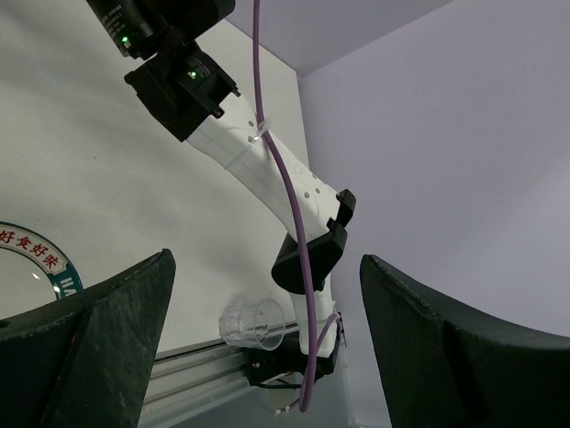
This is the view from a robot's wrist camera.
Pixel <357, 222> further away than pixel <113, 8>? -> yes
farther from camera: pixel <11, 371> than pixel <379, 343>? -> no
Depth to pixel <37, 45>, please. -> 0.470 metres
